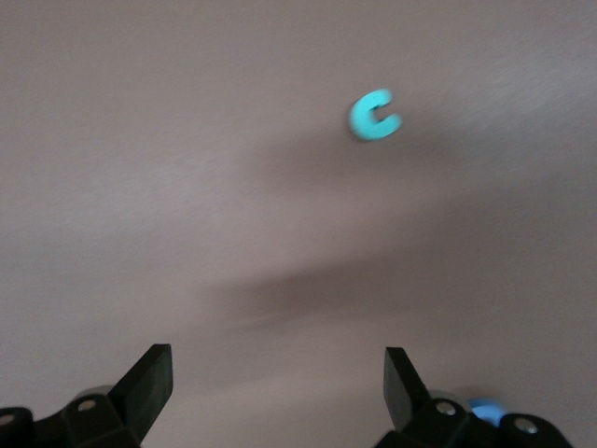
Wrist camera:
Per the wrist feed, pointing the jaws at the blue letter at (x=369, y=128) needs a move up.
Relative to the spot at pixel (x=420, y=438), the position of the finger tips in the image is higher.
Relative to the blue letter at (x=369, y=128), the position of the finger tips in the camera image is lower.
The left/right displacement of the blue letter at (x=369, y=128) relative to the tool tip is 4.8 centimeters right.
